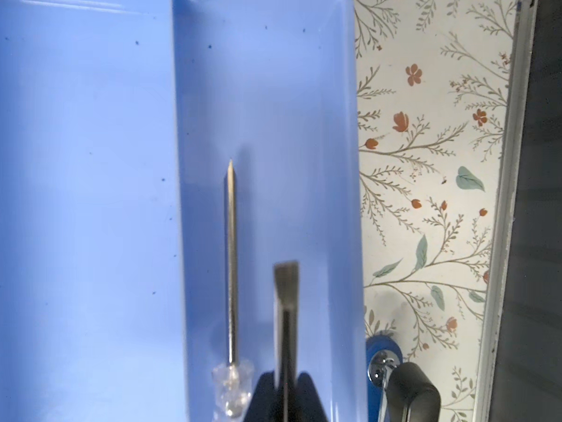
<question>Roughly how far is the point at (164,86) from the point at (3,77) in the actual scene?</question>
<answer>roughly 5cm</answer>
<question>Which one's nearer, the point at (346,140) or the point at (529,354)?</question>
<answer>the point at (346,140)</answer>
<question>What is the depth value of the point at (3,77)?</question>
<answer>roughly 10cm</answer>
